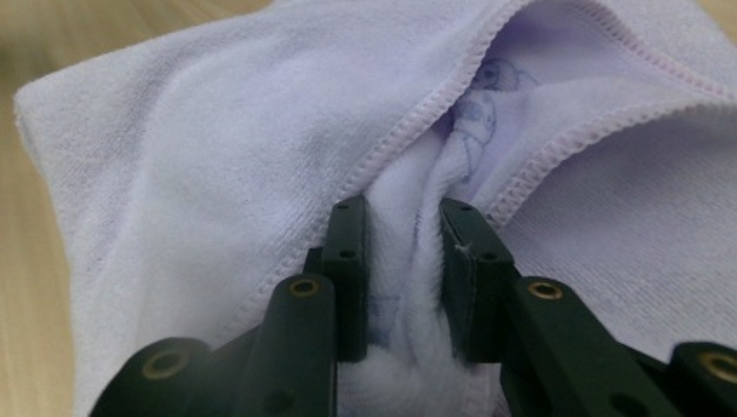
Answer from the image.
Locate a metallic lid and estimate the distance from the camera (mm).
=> I don't see a metallic lid.
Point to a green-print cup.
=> I can't tell, because I don't see any green-print cup.
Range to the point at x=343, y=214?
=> around 102 mm
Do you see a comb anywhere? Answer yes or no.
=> no
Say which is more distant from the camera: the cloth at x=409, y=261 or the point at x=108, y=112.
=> the point at x=108, y=112
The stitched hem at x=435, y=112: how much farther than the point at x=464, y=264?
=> around 45 mm
